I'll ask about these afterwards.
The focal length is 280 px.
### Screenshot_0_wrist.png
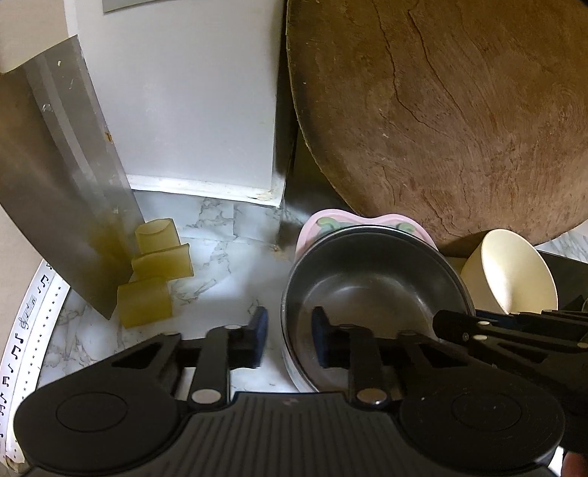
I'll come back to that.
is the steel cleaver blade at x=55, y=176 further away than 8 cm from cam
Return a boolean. True
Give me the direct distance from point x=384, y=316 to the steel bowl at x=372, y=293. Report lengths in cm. About 1.9 cm
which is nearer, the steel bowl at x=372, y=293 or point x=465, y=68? Point x=465, y=68
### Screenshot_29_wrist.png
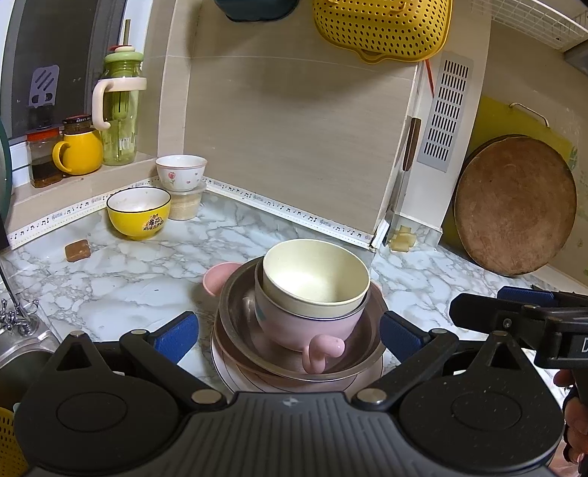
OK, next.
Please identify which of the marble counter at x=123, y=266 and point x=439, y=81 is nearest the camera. The marble counter at x=123, y=266
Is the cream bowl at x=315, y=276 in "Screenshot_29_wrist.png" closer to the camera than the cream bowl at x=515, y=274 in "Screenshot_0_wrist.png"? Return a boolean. False
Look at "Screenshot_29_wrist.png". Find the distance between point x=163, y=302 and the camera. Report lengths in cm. About 37.1 cm
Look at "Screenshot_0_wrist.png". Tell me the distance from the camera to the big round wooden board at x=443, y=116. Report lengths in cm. About 14.4 cm
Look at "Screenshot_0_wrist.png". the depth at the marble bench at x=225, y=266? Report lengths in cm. About 23.8 cm
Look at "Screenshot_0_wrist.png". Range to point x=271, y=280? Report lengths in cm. About 23.5 cm
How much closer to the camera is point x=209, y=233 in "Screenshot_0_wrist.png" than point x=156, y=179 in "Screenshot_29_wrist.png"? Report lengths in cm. 34.6 cm
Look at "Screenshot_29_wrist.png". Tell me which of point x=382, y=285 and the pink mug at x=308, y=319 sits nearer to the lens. The pink mug at x=308, y=319
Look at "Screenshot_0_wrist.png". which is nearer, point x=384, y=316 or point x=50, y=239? Point x=50, y=239
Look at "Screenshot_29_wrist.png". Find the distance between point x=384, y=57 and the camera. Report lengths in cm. About 37.3 cm
